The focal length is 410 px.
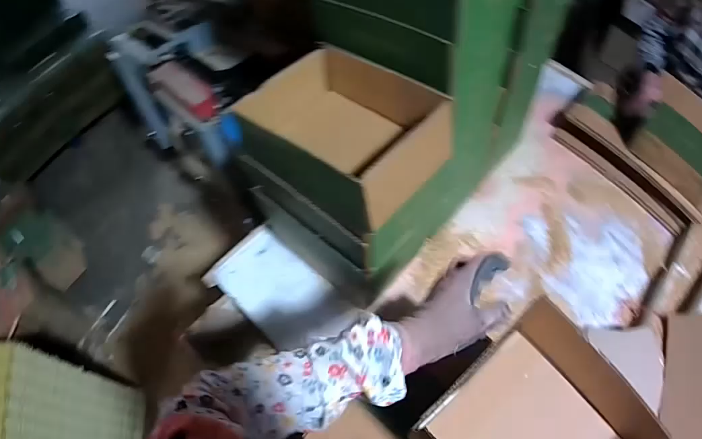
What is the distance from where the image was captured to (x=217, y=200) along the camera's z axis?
1.571 metres

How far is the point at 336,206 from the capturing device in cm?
50.7

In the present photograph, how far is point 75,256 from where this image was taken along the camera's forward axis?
4.895 ft

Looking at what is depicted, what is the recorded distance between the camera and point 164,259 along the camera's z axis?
157.9 centimetres

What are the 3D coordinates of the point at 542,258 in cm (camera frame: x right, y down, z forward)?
(40.1, 6.6, 79.7)

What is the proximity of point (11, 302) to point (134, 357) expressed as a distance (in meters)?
0.494

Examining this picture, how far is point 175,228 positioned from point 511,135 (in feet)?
4.398

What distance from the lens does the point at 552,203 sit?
878 millimetres

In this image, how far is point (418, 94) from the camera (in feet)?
1.945

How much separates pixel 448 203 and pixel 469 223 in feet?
0.323

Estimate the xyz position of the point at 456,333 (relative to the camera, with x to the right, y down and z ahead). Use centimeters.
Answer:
(9.6, 9.8, 35.1)

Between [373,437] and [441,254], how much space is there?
387 mm

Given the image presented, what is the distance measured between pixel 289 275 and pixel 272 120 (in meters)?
0.299

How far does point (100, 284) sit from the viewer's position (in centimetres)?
152.6

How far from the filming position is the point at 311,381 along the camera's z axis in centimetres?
32.1

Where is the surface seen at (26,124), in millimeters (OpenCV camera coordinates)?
(-1613, -577, 1597)

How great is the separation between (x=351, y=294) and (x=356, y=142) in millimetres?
256

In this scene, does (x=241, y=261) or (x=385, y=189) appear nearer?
(x=385, y=189)

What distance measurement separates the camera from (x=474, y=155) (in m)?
0.745
